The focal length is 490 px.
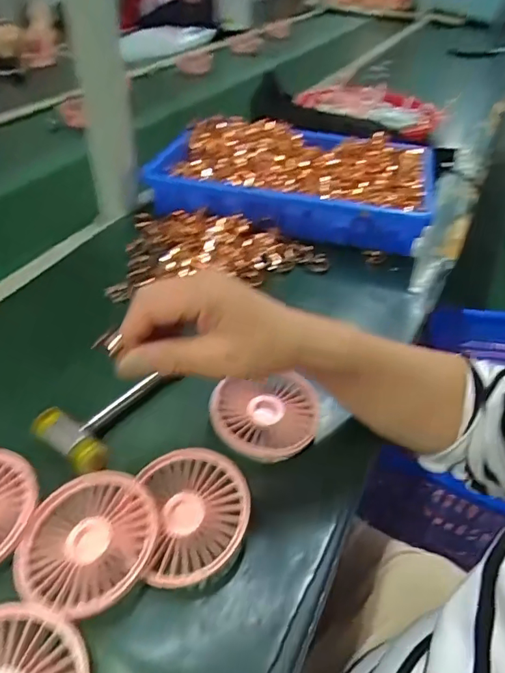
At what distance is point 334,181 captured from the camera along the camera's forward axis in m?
0.678

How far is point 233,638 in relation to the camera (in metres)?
0.295

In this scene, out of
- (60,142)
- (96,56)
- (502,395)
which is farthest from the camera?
(60,142)

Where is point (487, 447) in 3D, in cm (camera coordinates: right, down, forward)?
(17.6, 8.3, 36.7)

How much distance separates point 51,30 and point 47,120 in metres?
0.337

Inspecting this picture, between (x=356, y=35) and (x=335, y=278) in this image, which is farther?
(x=356, y=35)

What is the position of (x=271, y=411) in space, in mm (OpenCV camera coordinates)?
(15, 62, 407)

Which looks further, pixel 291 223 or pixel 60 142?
pixel 60 142

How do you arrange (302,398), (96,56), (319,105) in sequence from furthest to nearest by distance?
1. (319,105)
2. (96,56)
3. (302,398)

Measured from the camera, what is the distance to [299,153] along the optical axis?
726 mm

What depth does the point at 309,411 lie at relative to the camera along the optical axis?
0.409 metres

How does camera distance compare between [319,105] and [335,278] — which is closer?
[335,278]

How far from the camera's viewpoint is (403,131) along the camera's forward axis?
978 millimetres

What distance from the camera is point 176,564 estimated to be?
31.0 cm

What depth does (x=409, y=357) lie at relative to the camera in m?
0.372

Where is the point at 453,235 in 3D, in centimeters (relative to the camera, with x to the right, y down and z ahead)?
(27.7, -13.9, 67.9)

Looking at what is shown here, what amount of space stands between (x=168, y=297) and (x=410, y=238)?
421 millimetres

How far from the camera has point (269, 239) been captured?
1.933 feet

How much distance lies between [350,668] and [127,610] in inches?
8.78

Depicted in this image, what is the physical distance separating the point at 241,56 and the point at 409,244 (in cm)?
116.1

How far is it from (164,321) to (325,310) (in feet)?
0.969

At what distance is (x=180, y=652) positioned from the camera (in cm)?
28.6

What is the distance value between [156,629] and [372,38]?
2113 millimetres
